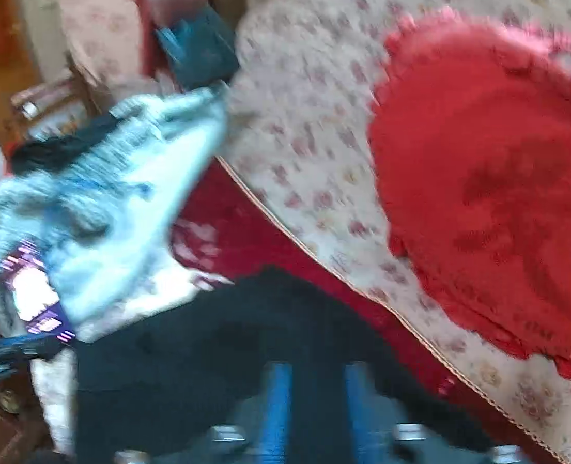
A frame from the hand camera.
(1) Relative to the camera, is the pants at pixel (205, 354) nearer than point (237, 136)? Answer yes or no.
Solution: yes
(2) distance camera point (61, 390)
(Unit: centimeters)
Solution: 27.2 centimeters
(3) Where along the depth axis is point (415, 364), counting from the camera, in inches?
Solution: 8.7 inches
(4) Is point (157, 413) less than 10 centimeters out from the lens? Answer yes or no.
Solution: no
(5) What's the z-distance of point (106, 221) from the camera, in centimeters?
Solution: 38.0 centimeters
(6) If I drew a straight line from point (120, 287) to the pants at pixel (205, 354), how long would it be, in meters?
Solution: 0.209 meters
